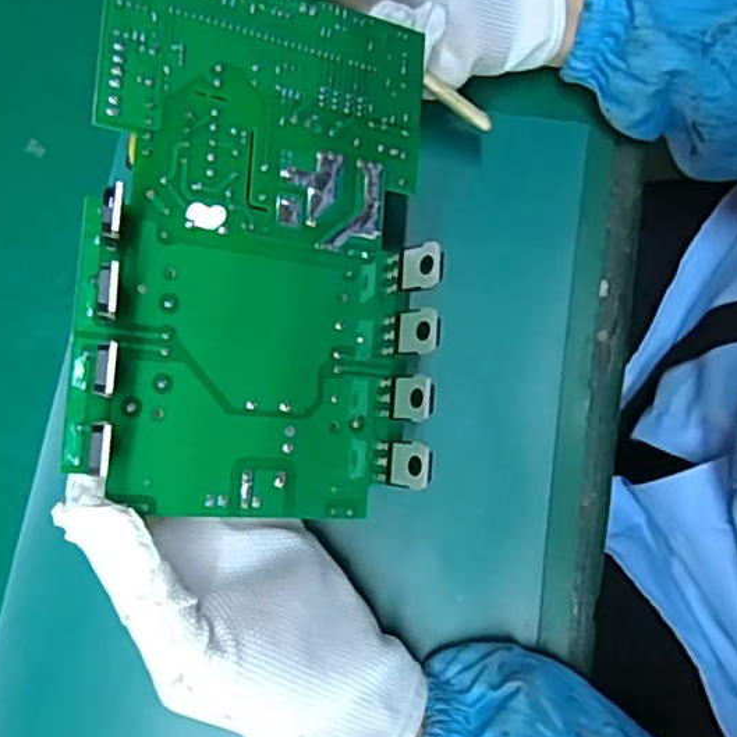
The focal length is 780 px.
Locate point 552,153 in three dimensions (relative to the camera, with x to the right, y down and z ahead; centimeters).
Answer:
(8.5, -10.0, 36.8)

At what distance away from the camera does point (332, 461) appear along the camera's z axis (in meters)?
0.269

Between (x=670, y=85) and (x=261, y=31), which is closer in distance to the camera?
(x=261, y=31)

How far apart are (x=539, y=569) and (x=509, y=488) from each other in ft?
0.118

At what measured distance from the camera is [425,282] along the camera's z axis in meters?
0.266

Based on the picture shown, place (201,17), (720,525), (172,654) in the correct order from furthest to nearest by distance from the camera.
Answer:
(720,525), (201,17), (172,654)

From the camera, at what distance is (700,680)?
0.413 m

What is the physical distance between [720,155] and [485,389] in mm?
161

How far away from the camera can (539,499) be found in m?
0.346

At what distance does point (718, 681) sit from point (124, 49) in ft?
1.331

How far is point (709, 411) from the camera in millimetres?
405

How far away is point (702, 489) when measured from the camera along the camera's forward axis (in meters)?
0.386

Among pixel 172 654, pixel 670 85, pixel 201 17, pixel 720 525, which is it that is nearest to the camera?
pixel 172 654

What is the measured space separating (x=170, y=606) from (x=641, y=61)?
0.279 metres

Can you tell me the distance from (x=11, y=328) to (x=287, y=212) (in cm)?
15.6

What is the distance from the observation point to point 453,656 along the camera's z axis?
31.2 cm

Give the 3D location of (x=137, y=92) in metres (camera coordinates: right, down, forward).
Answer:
(-0.073, -0.087, 0.241)

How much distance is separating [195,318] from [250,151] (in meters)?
0.060

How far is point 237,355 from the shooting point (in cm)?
25.5

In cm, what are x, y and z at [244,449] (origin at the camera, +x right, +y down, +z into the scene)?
(-4.1, 2.6, 25.4)

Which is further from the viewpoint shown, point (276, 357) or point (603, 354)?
point (603, 354)

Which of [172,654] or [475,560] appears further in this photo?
[475,560]

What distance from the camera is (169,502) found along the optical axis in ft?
0.790
